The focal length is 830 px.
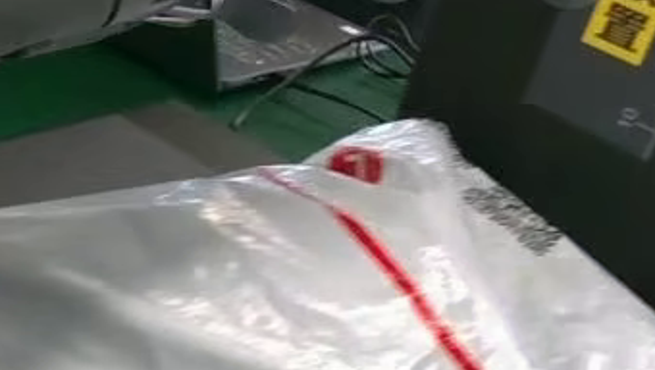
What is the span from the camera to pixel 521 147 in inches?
11.56

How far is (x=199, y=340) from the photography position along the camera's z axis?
0.163m

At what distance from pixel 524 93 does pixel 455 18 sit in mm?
37

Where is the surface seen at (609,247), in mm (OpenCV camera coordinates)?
(99, 22, 284)

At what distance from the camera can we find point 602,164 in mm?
279

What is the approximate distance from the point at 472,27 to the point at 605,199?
7.7cm

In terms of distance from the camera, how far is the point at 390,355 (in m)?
0.172

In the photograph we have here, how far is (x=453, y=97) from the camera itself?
0.305 meters

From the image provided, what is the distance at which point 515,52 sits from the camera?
0.287 meters

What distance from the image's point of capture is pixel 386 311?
0.179 metres

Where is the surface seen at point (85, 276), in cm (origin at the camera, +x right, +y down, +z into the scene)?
(-4.7, 1.8, 16.7)

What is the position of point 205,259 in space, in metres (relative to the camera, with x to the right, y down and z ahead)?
(-0.025, 0.016, 0.176)

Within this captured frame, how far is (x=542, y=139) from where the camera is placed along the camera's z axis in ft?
0.947

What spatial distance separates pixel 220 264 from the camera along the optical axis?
0.176m
